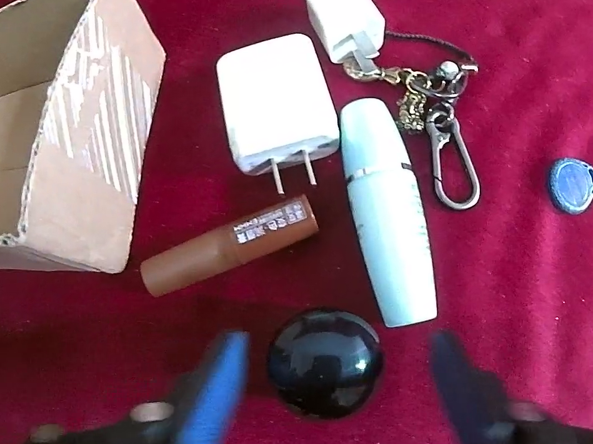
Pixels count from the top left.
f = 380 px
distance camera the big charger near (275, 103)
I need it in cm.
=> Approximately 14cm.
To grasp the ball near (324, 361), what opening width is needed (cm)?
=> 3cm
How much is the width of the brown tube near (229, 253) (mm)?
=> 16mm
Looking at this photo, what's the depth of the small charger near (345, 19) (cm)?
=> 15cm, roughly.
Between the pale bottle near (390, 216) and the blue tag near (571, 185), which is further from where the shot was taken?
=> The farther one is the blue tag.
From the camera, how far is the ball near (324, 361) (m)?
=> 0.11m, roughly.
